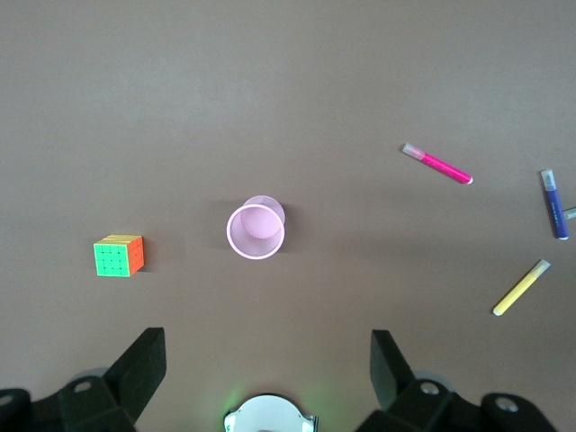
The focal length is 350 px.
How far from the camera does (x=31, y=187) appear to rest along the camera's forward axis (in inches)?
25.33

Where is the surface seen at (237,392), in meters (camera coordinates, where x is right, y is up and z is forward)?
(-0.112, -0.365, 0.732)

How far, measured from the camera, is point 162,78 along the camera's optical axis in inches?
23.24

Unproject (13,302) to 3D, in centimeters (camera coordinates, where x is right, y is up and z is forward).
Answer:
(-56.0, -16.8, 70.0)

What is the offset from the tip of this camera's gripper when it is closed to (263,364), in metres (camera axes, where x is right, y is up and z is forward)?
(-0.045, -0.234, 0.549)

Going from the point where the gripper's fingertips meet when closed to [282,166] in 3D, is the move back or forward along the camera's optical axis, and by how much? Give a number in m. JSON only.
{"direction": "forward", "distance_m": 0.454}

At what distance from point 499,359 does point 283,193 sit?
543 millimetres

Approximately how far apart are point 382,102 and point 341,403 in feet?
1.979

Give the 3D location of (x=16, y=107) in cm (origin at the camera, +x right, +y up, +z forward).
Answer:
(-48.2, 19.8, 61.0)

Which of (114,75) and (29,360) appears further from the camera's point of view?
(29,360)

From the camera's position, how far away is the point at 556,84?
56.9 centimetres

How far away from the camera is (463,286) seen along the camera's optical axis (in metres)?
0.657

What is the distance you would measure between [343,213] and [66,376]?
2.227 ft

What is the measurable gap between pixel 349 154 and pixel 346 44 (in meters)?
0.178

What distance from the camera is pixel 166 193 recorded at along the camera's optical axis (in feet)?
2.092

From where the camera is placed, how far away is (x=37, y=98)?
60.5 centimetres

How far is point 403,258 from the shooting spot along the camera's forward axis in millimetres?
649

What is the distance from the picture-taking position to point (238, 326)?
0.695 m

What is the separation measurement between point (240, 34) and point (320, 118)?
0.619 feet

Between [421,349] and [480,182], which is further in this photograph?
[421,349]

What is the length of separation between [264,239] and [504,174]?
439mm

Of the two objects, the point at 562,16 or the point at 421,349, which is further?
the point at 421,349

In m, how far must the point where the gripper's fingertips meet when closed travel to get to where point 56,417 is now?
0.087

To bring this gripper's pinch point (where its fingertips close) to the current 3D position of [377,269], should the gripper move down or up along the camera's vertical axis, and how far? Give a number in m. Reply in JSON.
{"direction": "down", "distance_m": 0.031}

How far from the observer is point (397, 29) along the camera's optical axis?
55.8cm
